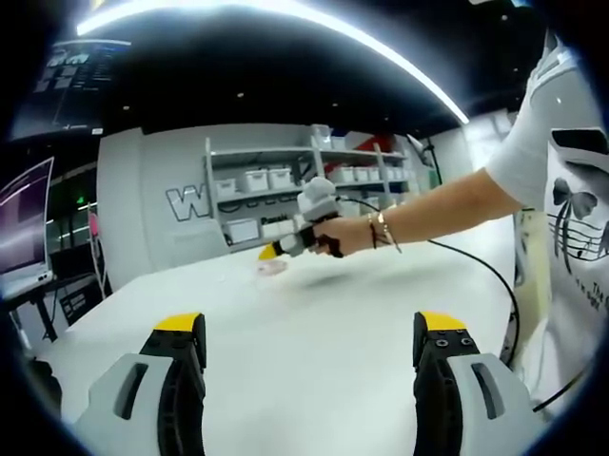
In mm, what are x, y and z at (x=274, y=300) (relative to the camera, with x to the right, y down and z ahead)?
(-65, 133, 357)

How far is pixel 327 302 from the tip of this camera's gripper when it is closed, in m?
0.20

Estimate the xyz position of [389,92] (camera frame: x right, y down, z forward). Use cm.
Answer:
(153.4, -261.8, 295.6)

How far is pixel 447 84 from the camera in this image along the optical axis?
243.1 centimetres

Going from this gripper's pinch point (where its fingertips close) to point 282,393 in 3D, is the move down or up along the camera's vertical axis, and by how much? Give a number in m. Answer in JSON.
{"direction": "down", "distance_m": 0.090}

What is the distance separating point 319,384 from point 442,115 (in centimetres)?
580.6

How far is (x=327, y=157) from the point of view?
3.36 meters

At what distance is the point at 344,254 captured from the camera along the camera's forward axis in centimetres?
37.1

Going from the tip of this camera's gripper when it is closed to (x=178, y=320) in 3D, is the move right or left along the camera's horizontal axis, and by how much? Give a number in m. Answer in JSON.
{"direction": "left", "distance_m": 0.072}

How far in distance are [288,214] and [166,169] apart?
84.73 inches

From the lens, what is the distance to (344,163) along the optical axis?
3.89 metres

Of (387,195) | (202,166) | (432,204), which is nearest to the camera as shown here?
(432,204)

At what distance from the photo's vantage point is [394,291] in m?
0.28

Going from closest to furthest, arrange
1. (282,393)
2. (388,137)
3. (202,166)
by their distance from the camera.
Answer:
(282,393) < (202,166) < (388,137)

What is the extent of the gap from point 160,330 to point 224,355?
157mm

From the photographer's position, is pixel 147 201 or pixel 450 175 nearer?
pixel 147 201

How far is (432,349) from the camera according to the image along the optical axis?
64mm

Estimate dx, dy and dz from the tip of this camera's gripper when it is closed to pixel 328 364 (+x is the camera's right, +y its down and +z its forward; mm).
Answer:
(21, 78, 36)

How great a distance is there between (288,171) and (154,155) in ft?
7.07

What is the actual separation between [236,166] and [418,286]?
9.867 ft

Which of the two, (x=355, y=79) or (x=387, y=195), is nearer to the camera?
(x=355, y=79)

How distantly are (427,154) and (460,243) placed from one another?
6.800 ft

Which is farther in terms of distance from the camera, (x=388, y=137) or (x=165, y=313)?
(x=388, y=137)

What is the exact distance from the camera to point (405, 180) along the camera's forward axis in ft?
14.97

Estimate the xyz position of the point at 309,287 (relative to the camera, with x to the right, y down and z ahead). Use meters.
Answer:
(0.001, 0.116, 0.393)

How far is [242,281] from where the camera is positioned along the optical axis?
0.53 metres

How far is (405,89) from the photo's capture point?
9.395ft
